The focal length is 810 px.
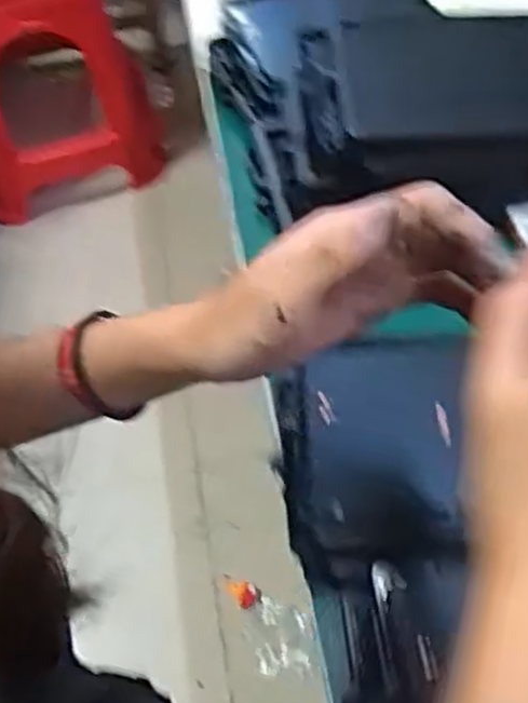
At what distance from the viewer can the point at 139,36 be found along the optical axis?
181.6cm

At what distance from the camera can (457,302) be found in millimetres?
356

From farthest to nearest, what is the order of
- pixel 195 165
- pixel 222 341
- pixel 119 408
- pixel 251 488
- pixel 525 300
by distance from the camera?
pixel 195 165 → pixel 251 488 → pixel 119 408 → pixel 222 341 → pixel 525 300

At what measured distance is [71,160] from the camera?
5.061 feet

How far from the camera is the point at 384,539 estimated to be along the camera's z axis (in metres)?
0.444

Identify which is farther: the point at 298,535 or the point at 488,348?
the point at 298,535

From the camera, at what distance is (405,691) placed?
0.416 meters

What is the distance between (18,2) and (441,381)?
3.892 ft

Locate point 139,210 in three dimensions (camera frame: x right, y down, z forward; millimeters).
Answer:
(-264, -300, 1723)

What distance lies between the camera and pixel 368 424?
0.481 m

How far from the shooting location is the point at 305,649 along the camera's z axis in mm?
1163

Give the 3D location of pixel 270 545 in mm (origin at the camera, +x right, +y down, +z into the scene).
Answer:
(10, 301, 1250)

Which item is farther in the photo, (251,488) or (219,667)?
(251,488)

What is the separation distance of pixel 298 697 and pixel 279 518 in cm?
26.3

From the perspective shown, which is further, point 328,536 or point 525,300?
point 328,536

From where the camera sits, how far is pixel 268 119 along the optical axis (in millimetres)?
628

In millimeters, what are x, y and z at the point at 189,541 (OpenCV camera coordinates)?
(-118, 301, 1281)

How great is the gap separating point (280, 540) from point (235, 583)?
0.093 m

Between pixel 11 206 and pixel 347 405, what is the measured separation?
127.1 centimetres

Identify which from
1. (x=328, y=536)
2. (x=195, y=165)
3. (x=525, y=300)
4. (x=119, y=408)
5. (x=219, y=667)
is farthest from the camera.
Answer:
(x=195, y=165)

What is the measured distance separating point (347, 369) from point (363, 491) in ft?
0.252

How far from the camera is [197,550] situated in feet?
4.170

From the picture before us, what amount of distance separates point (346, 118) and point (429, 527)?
0.268 m
